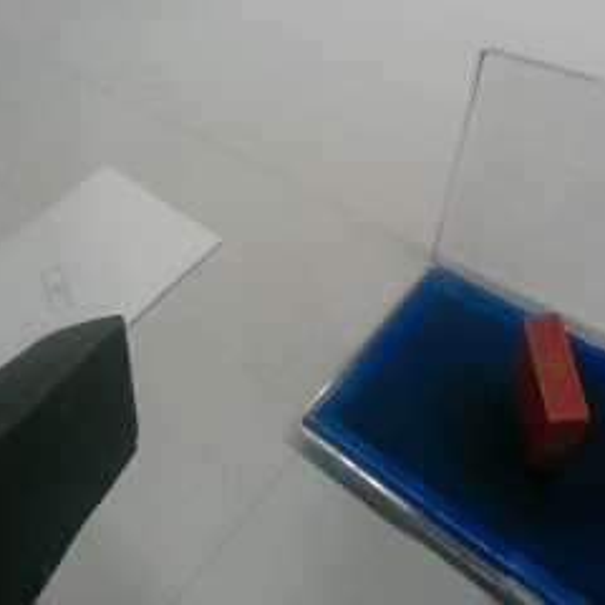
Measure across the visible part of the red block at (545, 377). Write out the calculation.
Physical span ≈ 4.3 cm
Endpoints: (533, 313), (562, 459)
Span in pixels = √((562 − 533)² + (459 − 313)²) = 149 px
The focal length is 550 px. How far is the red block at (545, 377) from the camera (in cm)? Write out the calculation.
Depth = focal length × physical span ÷ span in pixels = 550 × 4.3 ÷ 149 = 15.9 cm
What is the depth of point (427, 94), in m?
0.314
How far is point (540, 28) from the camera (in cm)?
33.8
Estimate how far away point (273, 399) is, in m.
0.217
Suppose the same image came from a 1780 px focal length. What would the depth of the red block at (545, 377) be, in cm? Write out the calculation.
Depth = focal length × physical span ÷ span in pixels = 1780 × 4.3 ÷ 149 = 51.4 cm
